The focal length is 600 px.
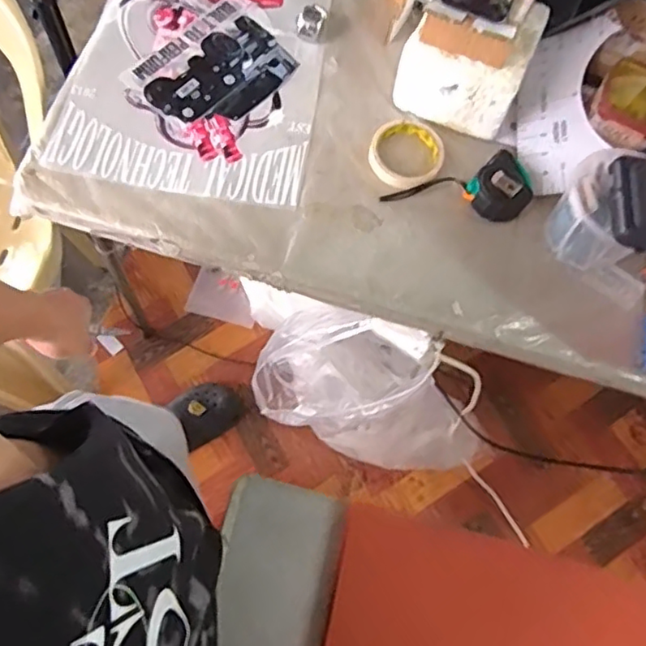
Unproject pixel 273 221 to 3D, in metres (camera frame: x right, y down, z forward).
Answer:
(-0.061, -0.127, 0.725)

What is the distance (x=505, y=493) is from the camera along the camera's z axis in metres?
1.47

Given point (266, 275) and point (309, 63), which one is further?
point (309, 63)

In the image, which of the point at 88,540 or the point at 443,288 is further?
the point at 443,288

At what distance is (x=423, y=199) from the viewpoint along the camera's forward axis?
75.0 centimetres

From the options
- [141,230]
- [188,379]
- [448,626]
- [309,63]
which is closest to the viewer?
[448,626]

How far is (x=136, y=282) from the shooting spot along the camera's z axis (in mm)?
1513

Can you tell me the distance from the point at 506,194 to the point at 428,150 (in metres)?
0.12

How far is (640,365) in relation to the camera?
0.72 meters

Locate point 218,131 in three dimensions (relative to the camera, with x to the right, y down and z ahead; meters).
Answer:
(-0.138, -0.254, 0.764)

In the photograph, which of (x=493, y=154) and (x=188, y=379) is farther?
(x=188, y=379)

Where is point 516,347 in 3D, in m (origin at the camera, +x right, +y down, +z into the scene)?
(0.219, 0.024, 0.715)

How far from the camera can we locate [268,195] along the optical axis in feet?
2.43

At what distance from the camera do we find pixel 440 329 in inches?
28.46

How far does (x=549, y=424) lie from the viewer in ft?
4.91

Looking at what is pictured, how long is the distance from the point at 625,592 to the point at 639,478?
106.6 cm

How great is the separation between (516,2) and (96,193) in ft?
1.73

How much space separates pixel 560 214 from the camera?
745 mm

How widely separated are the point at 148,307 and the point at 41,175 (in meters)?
0.82

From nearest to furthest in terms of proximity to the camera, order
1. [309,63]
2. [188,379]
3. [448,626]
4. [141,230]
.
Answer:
[448,626], [141,230], [309,63], [188,379]

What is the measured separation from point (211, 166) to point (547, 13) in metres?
0.45

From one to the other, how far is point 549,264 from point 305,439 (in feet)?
2.55

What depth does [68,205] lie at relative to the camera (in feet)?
2.34
